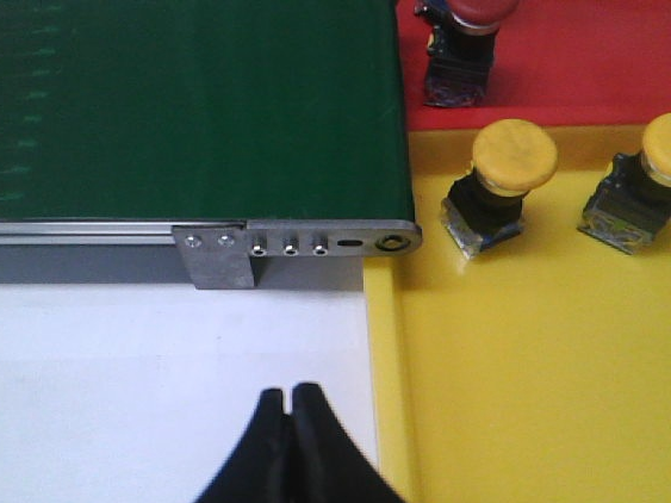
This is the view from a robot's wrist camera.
To drag the yellow button @ (x=513, y=151) away from the centre of the photo, which way should it be pulled, right or left? right
Does a leftward nudge carry the yellow button @ (x=513, y=151) toward the centre or away from the centre of the image? toward the centre
